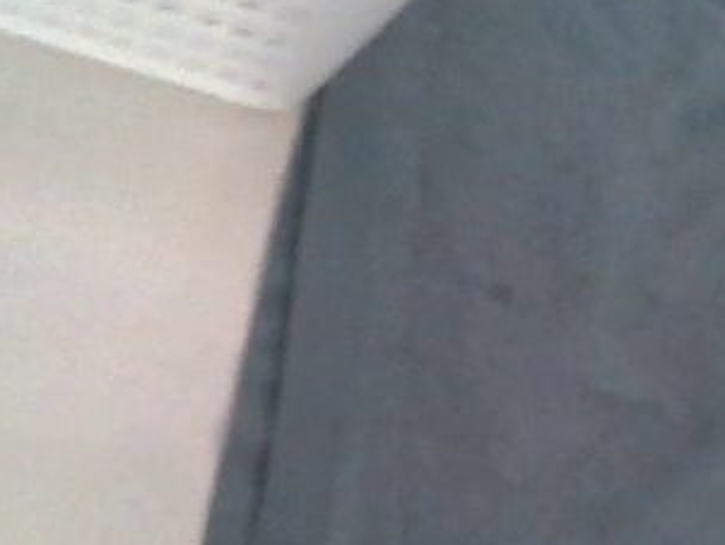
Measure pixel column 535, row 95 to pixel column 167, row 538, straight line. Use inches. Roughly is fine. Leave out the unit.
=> 9
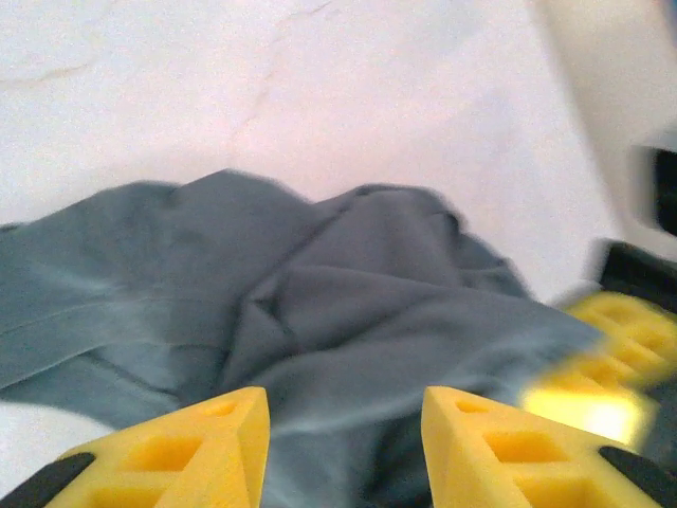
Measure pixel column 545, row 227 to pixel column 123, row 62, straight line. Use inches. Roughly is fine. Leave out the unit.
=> 19
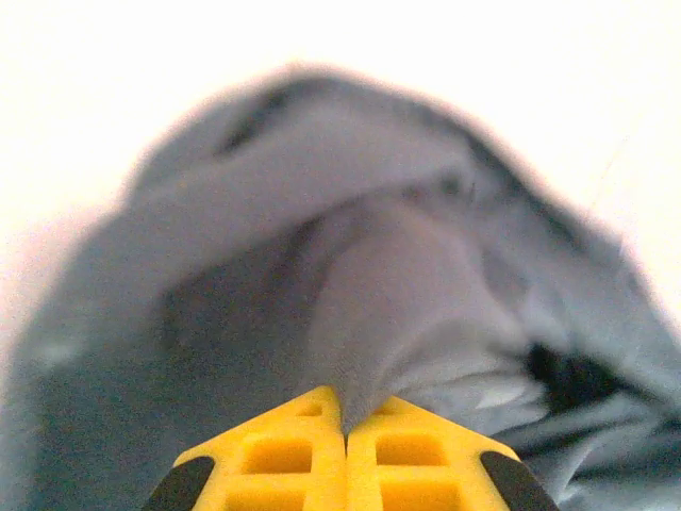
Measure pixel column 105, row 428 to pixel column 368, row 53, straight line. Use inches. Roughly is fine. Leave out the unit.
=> 8
